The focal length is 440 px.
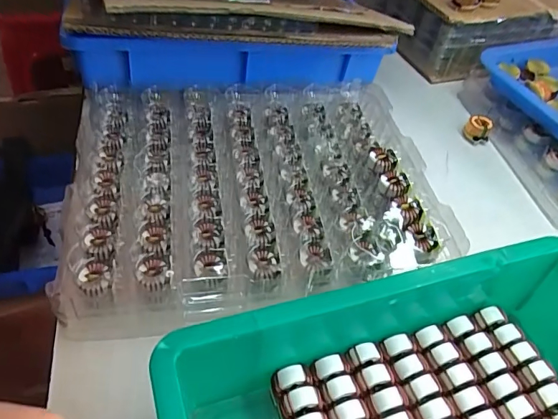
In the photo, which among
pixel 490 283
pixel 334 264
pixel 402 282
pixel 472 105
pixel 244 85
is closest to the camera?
pixel 402 282

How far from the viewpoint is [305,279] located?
32.9 centimetres

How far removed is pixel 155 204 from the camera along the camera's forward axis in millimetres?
366

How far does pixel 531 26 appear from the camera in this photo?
0.62 m

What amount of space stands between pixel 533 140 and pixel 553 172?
5.2 centimetres

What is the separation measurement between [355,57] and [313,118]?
120 mm

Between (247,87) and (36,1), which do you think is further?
(36,1)

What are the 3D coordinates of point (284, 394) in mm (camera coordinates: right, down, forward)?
(3, 115, 274)

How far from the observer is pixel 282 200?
1.243ft

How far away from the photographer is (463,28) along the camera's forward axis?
59.3 centimetres

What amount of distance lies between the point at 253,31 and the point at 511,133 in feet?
1.04

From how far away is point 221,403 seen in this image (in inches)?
11.32

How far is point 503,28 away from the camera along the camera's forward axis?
2.017 ft

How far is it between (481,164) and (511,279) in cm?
22.3

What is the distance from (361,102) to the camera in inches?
19.58

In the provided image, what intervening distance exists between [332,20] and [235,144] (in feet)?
0.61

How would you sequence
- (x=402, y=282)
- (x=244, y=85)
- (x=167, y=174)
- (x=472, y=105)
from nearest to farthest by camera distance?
(x=402, y=282) < (x=167, y=174) < (x=244, y=85) < (x=472, y=105)

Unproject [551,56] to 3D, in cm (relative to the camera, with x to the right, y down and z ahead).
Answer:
(36.7, -20.6, 59.5)

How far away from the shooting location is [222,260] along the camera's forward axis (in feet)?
1.10

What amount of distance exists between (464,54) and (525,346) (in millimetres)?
442

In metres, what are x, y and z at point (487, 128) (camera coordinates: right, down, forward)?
(0.244, -0.094, 0.516)

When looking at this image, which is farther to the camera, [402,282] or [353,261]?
[353,261]

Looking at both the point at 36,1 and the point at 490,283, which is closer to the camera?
the point at 490,283
